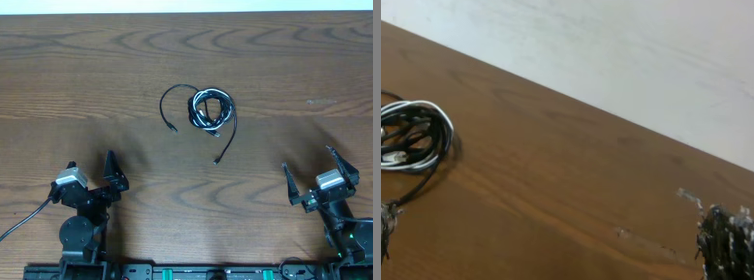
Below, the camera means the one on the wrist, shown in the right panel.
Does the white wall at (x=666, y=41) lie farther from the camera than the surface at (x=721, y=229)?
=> yes
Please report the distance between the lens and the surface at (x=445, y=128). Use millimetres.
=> 352 millimetres
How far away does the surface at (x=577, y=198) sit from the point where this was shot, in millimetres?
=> 387 millimetres
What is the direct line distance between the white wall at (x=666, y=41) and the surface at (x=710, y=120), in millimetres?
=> 166 millimetres
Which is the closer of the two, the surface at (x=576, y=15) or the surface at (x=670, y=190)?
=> the surface at (x=670, y=190)
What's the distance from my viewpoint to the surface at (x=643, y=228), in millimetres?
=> 382 millimetres
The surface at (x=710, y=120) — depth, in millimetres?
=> 594 millimetres
